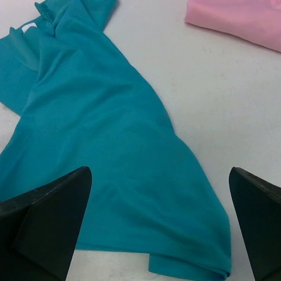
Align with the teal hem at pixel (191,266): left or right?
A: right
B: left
A: right

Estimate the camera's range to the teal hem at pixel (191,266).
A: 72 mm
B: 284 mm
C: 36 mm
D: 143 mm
B: 284 mm

